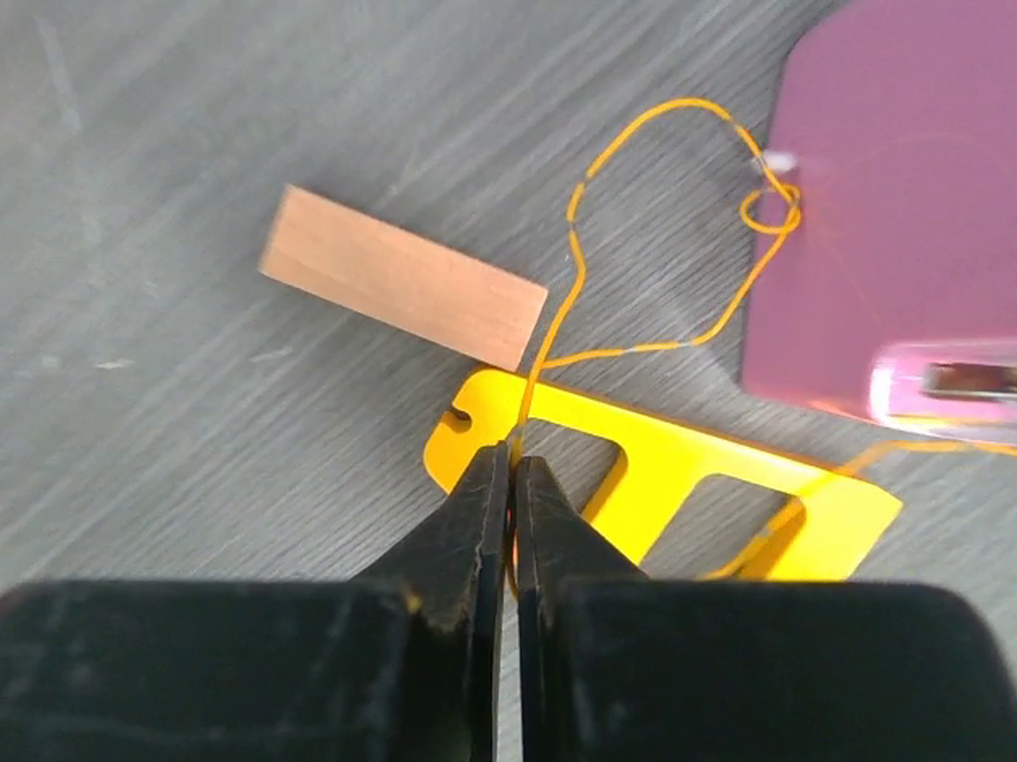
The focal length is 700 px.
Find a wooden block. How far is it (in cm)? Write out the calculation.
Pixel: (337, 254)
Endpoints: (273, 228), (531, 331)
Apparent size = sqrt((531 - 273)**2 + (331 - 228)**2) = 278 px
Actual size ~ 7.4 cm
Distance = focal length * actual size / apparent size = 700 * 7.4 / 278 = 18.6 cm
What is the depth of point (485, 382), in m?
0.192
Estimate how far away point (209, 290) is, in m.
0.202
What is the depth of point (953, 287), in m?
0.123
